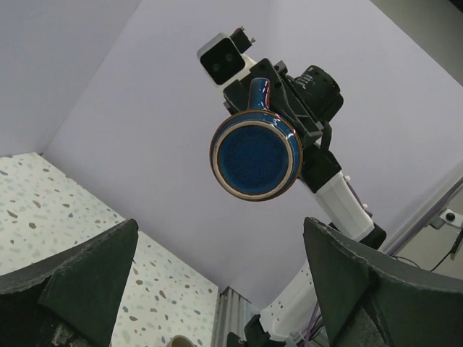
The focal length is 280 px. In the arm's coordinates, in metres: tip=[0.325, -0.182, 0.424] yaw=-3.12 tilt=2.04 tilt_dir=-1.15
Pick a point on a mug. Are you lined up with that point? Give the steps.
Mug: pixel (256, 146)
Spot straight below the gripper: below the image
Error right in the image ≈ -0.004 m
Error up in the image ≈ 0.035 m
Image right, in the arm's axes = (cos(yaw), sin(yaw)) = (cos(-3.12), sin(-3.12)) = (-1.000, -0.022)
Image up, in the arm's axes = (-sin(yaw), cos(yaw)) = (0.022, -1.000)
Move = error right · image right + error up · image up = -0.004 · (-1.000, -0.022) + 0.035 · (0.022, -1.000) = (0.005, -0.035) m
New position = tip + move = (0.325, -0.182) + (0.005, -0.035) = (0.330, -0.217) m
Distance to move = √(0.005² + (-0.035)²) = 0.035 m
Lined up (within 0.02 m)? 0.035 ≥ 0.02, so no
